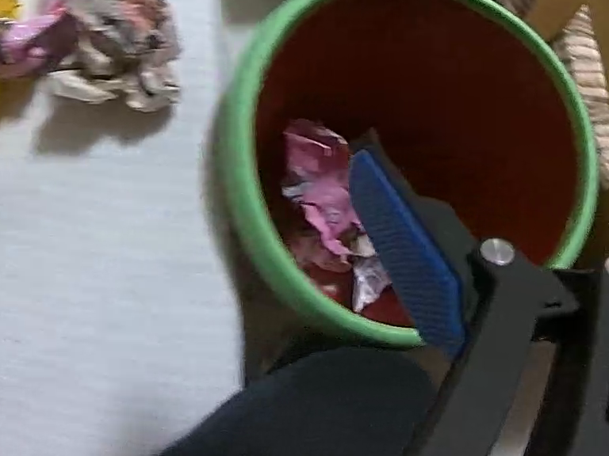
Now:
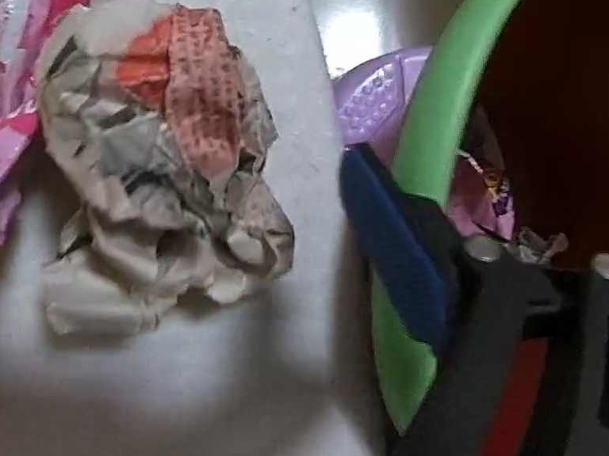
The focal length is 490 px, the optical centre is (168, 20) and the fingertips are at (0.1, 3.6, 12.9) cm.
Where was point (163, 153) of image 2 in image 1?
[117, 12]
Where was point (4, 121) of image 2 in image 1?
[44, 13]
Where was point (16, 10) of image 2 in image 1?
out of view
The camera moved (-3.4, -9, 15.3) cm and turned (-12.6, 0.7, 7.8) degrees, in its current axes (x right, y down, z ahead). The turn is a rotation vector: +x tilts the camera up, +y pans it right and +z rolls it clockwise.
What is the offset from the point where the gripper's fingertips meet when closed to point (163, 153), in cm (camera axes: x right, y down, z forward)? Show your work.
In image 1: (117, 12)
Lens distortion: small
Corrected for the turn = (117, 12) rotated by (12.6, -0.7, -7.8) degrees = (101, -90)
Parallax in y = -90 - 153 = -243 px
Pixels from centre = -90 - 20 = -110 px
Depth = (focal length * move down - pixels from centre * move ahead) / parallax = (490 * (-9) - (-110) * 15.3) / (-243) = (-4410 - (-1683)) / (-243) = -2727 / (-243) = 11.2 cm
Right of the camera = (x - centre x) * depth / focal length = (163 - 168) * 11.2 / 490 = -0.1 cm
Down from the camera = (y - centre y) * depth / focal length = (153 - 20) * 11.2 / 490 = 3.0 cm
Offset = (right, down, depth) - fingertips = (-0.1, 3.0, 11.2) - (0.1, 3.6, 12.9) = (-0.2, -0.6, -1.7) cm
Between the fingers? yes
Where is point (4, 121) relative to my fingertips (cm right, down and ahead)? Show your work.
In image 1: (44, 13)
Lens distortion: small
Corrected for the turn = (44, 13) rotated by (12.6, -0.7, -7.8) degrees = (27, -79)
Parallax in y = -79 - 121 = -200 px
Pixels from centre = -79 - 20 = -99 px
Depth = (focal length * move down - pixels from centre * move ahead) / parallax = (490 * (-9) - (-99) * 15.3) / (-200) = (-4410 - (-1514.7)) / (-200) = -2895.3 / (-200) = 14.5 cm
Right of the camera ~ -5.1 cm
Down from the camera ~ 3.2 cm
Offset = (right, down, depth) - fingertips = (-5.1, 3.2, 14.5) - (0.1, 3.6, 12.9) = (-5.2, -0.4, 1.6) cm
Between the fingers? no
